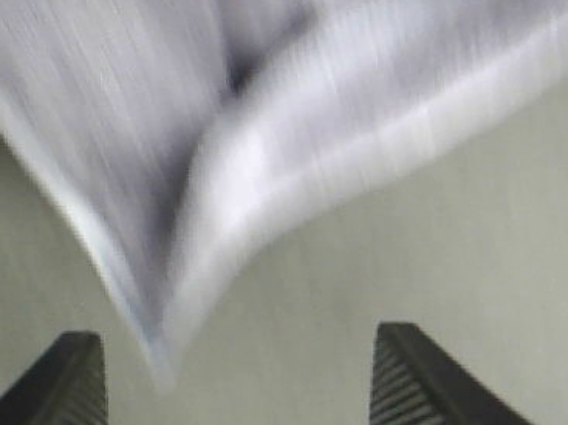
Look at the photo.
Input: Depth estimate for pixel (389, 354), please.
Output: 11.0 cm.
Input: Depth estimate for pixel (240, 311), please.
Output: 19.3 cm.
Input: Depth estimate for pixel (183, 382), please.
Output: 20.3 cm.
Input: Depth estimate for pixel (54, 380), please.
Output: 9.7 cm.
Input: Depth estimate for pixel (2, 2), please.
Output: 13.8 cm.
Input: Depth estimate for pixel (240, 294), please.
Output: 19.0 cm.
